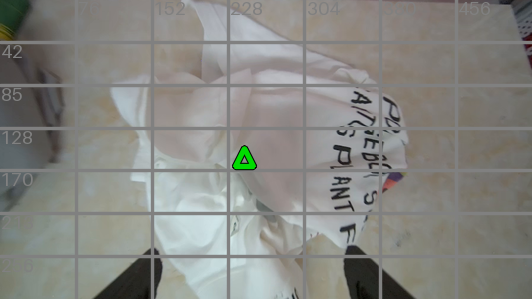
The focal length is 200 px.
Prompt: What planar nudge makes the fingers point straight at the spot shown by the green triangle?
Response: Left 6 millimetres; up 13 millimetres

